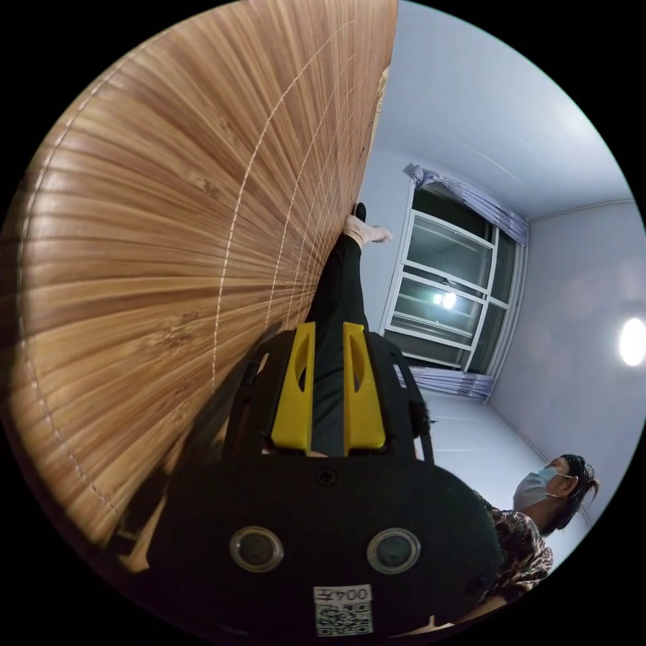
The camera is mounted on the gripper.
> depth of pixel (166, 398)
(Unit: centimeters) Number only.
8.5
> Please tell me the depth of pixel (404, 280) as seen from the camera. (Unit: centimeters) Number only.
302.7
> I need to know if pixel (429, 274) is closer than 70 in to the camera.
no
